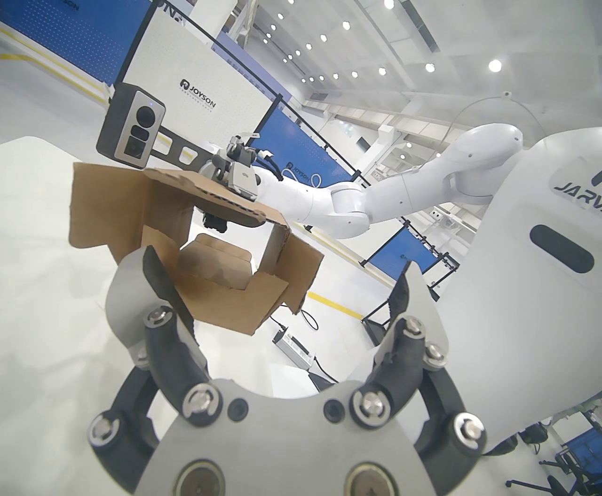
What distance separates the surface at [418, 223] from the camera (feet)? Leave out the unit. 16.1
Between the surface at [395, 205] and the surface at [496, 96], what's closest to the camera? surface at [395, 205]
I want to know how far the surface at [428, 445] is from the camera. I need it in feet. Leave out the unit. 0.2
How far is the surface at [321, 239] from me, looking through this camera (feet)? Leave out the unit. 12.3
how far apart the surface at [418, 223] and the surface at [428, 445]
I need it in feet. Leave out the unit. 18.6
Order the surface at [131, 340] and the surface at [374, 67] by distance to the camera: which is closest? surface at [131, 340]
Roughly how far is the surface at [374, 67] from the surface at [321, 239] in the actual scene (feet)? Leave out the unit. 13.7
